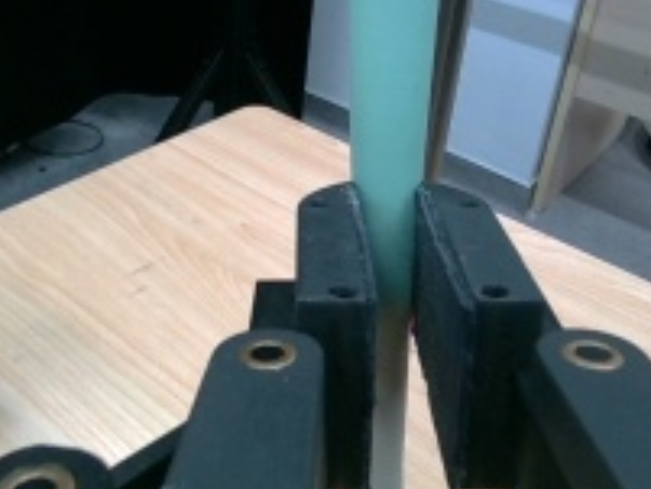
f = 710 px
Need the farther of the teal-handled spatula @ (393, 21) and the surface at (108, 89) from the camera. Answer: Probably the surface at (108, 89).
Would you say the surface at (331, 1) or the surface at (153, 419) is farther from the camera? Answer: The surface at (331, 1), it's more distant.
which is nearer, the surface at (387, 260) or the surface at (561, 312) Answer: Pretty sure it's the surface at (387, 260).
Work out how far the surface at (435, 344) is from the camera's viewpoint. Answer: The camera is 4in from the surface at (435, 344).
